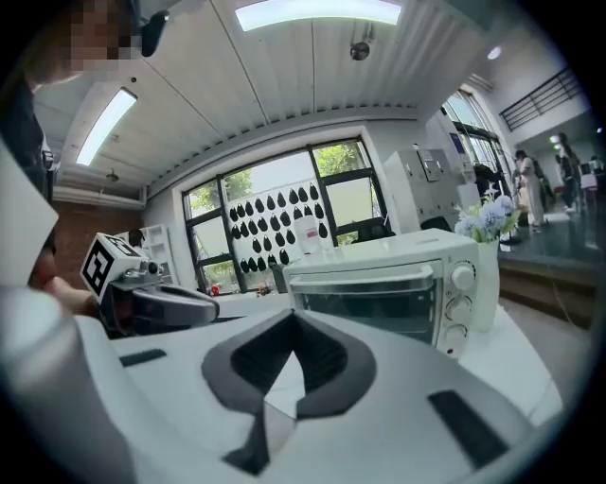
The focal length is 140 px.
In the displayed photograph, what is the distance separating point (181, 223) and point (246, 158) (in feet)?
5.667

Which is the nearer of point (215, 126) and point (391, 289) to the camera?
point (391, 289)

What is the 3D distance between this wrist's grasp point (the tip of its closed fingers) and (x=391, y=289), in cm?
17.5

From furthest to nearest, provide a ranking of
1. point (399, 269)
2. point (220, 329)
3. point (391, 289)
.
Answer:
point (399, 269) > point (391, 289) > point (220, 329)

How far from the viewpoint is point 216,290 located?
2.372m

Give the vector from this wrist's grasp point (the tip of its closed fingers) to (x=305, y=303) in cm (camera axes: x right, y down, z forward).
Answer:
(3.2, 12.5, 28.0)

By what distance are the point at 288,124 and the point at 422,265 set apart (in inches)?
97.61

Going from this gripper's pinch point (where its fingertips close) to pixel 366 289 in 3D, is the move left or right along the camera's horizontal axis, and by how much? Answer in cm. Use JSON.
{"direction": "right", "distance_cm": 12.2}

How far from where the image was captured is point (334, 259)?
1.081 ft

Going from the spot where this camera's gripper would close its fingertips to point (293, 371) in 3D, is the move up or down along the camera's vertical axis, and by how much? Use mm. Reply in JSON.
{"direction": "down", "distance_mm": 294}

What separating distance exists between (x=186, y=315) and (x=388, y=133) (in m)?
2.965

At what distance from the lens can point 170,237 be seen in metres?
2.163

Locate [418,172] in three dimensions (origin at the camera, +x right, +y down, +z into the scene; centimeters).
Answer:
(148.6, -84.6, 134.2)

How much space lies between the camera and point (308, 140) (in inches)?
81.19

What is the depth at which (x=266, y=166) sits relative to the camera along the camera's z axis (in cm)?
232.3

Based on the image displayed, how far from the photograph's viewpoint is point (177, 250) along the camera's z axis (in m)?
2.167

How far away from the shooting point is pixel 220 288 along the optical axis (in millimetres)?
2419

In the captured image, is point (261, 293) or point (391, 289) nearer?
point (391, 289)

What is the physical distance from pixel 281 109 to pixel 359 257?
2.362 m

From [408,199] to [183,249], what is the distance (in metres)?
3.610

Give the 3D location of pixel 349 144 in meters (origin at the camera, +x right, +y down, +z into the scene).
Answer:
(0.951, -1.744, 2.186)

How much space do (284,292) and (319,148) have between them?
244.6 centimetres

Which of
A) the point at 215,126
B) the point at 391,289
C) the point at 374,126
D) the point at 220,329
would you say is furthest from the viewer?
the point at 374,126

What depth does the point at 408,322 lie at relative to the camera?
0.238 metres

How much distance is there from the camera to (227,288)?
2.406 meters

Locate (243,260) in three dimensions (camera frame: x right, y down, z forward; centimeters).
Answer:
(-91.4, 33.1, 238.1)

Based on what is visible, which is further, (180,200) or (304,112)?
(180,200)
